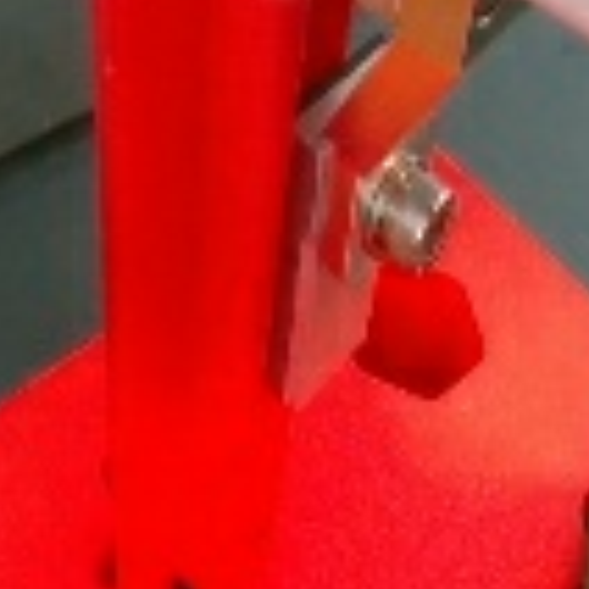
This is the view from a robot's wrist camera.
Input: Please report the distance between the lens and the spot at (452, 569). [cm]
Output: ~18.2 cm
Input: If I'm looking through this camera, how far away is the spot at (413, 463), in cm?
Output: ~19.5 cm
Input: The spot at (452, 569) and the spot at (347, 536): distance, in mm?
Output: ~22 mm
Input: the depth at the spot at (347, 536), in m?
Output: ~0.182 m
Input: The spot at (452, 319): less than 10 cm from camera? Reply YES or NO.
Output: NO
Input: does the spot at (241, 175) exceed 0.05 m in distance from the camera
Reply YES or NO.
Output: YES
